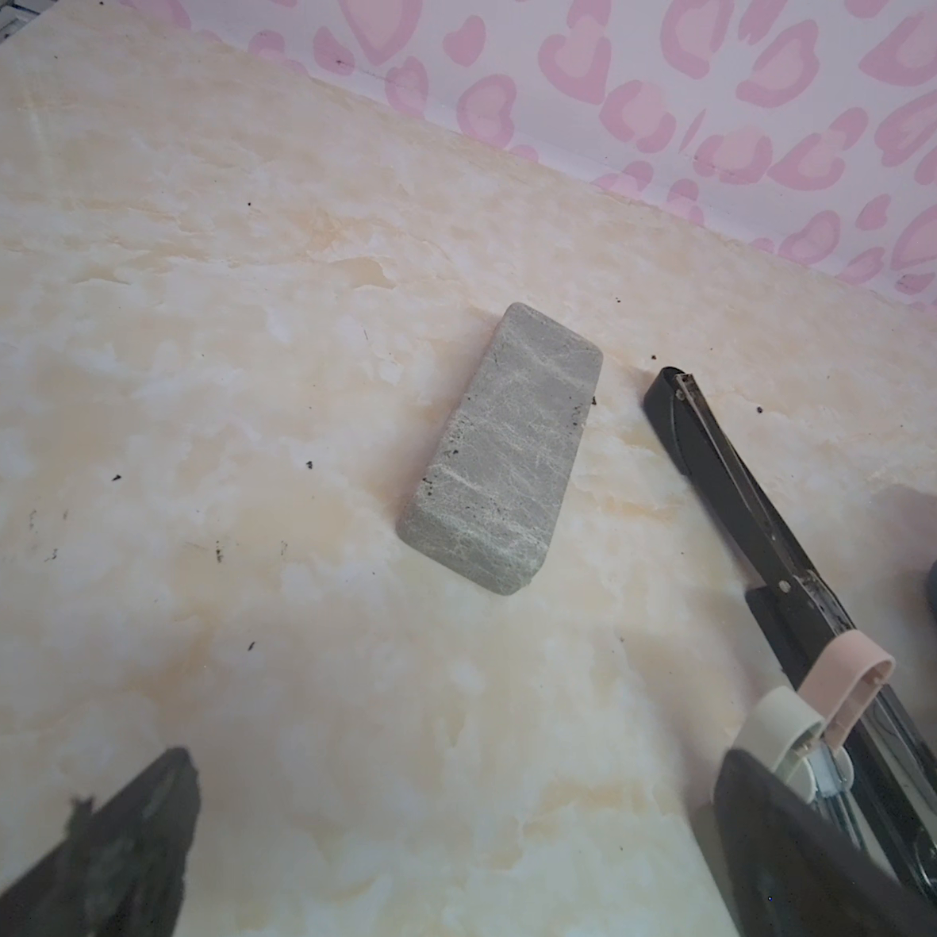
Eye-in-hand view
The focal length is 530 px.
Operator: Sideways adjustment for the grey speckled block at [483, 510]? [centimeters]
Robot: right by 1.7 centimetres
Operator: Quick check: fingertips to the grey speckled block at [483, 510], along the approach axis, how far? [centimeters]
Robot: ~14.4 centimetres
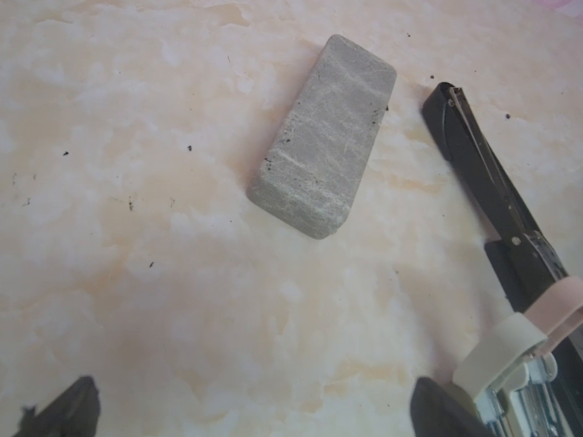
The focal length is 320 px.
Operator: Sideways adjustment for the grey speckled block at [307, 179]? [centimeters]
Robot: right by 3.8 centimetres
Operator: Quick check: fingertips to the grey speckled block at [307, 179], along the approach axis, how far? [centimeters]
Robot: ~13.4 centimetres
